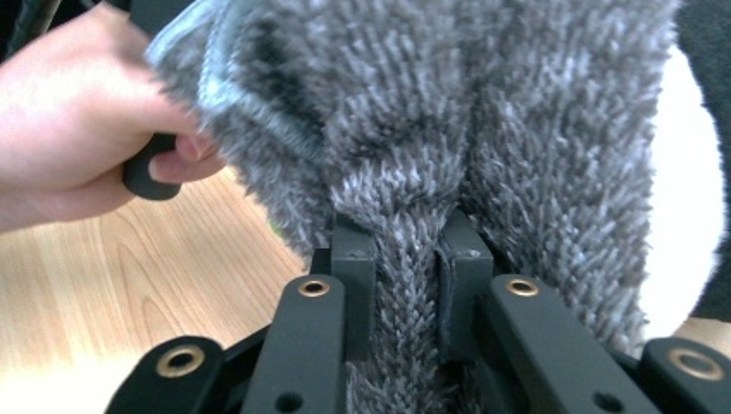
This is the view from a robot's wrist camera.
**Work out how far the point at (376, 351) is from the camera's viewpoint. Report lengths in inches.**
3.3 inches

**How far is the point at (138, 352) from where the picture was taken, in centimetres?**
21.0 centimetres

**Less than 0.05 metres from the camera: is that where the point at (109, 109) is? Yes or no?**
no

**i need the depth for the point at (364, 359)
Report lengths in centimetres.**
7.8 centimetres

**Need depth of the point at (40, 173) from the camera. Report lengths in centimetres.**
13.1 centimetres

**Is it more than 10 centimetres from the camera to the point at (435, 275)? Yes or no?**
no

